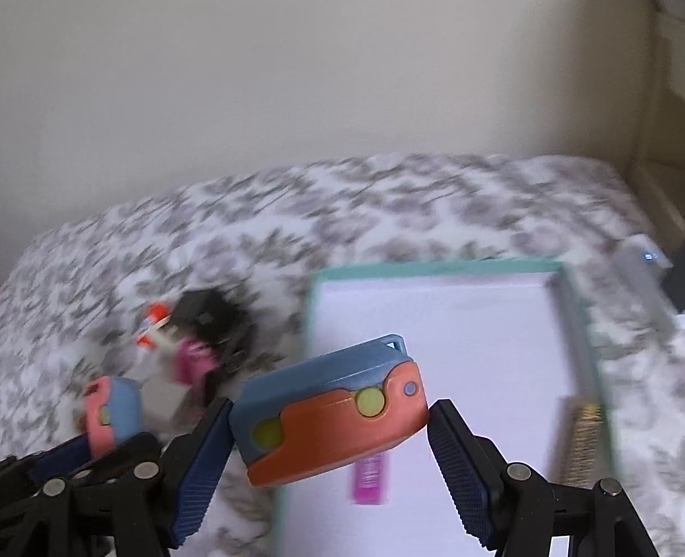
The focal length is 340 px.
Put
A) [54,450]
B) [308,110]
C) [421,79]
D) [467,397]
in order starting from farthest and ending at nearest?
1. [308,110]
2. [421,79]
3. [467,397]
4. [54,450]

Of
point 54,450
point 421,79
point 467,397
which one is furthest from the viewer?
point 421,79

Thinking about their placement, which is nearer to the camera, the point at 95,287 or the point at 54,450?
the point at 54,450

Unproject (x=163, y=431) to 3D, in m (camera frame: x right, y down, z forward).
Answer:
(-0.138, 0.115, 0.217)

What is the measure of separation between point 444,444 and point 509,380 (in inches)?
6.66

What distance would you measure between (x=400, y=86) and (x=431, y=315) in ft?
1.02

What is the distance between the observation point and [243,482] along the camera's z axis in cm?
21.7

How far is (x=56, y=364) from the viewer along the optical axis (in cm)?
32.5

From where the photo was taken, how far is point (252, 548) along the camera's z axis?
181 mm

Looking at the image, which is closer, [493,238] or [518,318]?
[518,318]

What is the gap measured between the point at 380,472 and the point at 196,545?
0.16 metres

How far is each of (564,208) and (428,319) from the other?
0.773ft

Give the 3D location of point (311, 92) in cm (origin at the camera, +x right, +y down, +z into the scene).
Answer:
(-4.0, -25.7, 42.1)

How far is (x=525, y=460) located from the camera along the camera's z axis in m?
0.19

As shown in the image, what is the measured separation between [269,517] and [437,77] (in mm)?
509

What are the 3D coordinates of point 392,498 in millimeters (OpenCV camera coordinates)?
(35, 145, 192)

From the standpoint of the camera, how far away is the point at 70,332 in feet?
1.19

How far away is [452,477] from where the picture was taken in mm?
86

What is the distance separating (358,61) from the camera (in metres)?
0.38

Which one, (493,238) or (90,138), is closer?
(493,238)

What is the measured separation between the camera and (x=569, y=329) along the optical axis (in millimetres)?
246

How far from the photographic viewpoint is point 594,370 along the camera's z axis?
20.1 cm

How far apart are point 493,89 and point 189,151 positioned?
46.5cm
